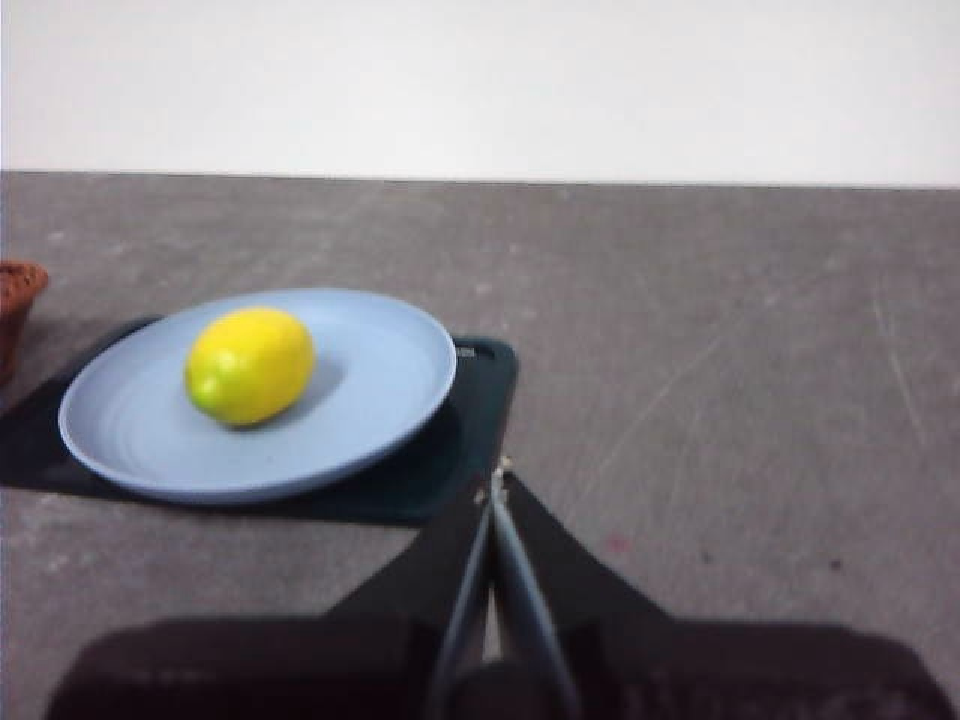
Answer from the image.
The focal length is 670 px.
Is the lemon's width bigger than 30 mm? Write 1 for yes and 0 for no. Answer: 1
What is the distance between the lemon seen at (x=248, y=368) and the plate seen at (x=131, y=423), measured point to point (mm)? Answer: Estimated: 80 mm.
